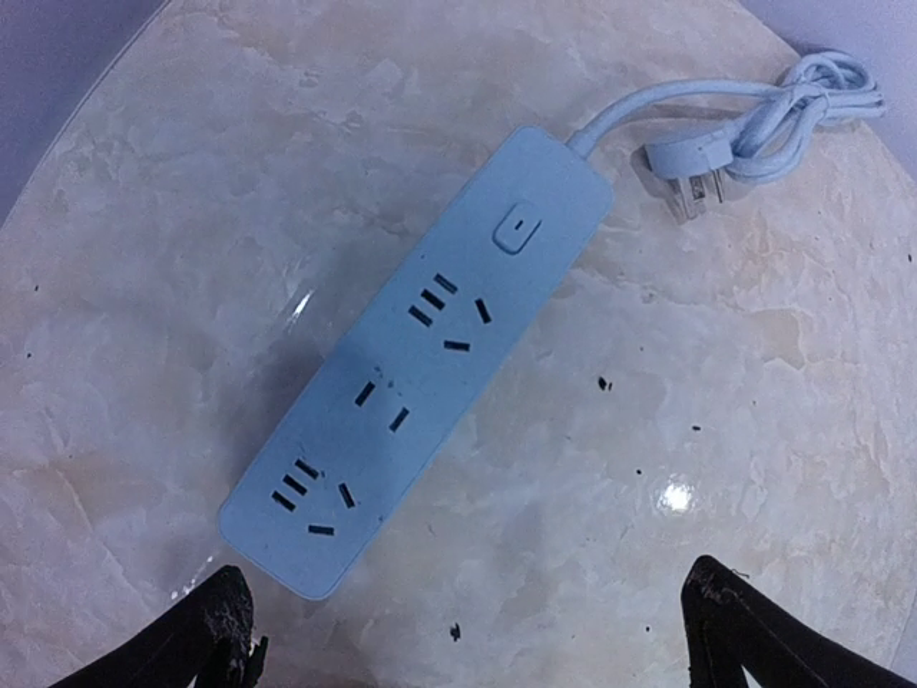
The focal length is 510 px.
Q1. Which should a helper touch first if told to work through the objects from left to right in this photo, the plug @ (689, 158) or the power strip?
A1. The power strip.

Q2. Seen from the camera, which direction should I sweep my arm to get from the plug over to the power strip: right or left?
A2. Left.

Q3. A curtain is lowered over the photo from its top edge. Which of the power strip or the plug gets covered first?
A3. The plug.

